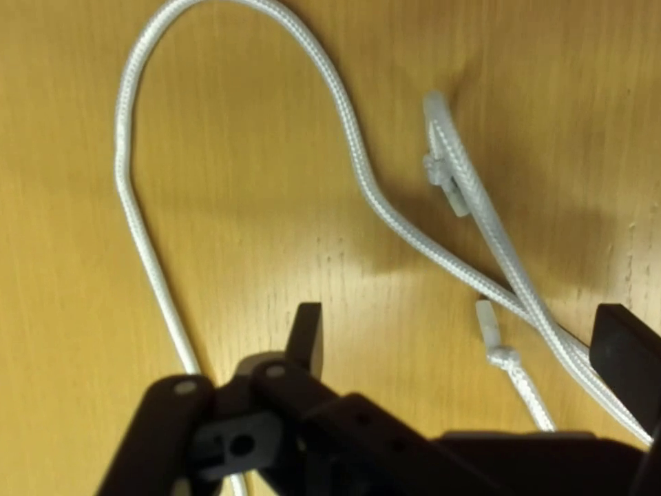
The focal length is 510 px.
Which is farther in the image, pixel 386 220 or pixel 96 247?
pixel 96 247

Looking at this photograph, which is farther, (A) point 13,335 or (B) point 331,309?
(A) point 13,335

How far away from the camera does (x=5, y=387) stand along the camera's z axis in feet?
0.921

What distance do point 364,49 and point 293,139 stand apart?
0.045 m

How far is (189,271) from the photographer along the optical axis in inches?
9.27

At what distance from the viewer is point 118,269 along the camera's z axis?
24.6 centimetres

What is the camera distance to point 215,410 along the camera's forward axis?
0.111 m

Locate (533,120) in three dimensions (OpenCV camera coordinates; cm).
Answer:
(7.5, -4.7, 18.2)

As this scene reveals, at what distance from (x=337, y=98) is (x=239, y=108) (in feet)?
0.139

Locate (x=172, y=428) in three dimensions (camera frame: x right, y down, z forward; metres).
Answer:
(-0.029, 0.033, 0.096)

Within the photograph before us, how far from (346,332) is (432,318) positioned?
1.49 inches

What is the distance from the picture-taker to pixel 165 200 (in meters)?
0.231

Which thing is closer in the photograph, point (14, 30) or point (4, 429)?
point (14, 30)

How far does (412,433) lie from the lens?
0.087 m

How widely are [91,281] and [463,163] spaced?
7.23 inches

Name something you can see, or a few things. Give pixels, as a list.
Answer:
- string [348,124]

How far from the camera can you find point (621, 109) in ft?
0.569

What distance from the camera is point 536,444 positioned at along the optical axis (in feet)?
0.298
